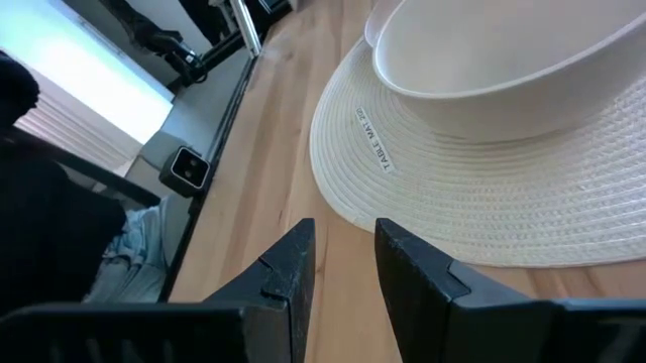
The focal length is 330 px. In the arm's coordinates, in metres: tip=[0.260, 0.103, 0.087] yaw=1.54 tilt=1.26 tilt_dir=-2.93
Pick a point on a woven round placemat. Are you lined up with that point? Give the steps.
Woven round placemat: pixel (525, 192)
Spot straight below the gripper: (454, 330)
Error right in the picture ≈ 0.058 m
Error up in the picture ≈ 0.058 m
Picture right, in the arm's axes = (cos(yaw), sin(yaw)) = (cos(1.54), sin(1.54)) = (0.031, 1.000)
Picture up, in the arm's axes = (-sin(yaw), cos(yaw)) = (-1.000, 0.031)
Move = error right · picture right + error up · picture up = 0.058 · (0.031, 1.000) + 0.058 · (-1.000, 0.031) = (-0.056, 0.060) m
Target = tip + move = (0.260, 0.103) + (-0.056, 0.060) = (0.204, 0.163) m
Length of the move = √((-0.056)² + 0.060²) = 0.082 m
Lined up (within 0.02 m)? 0.082 ≥ 0.02, so no
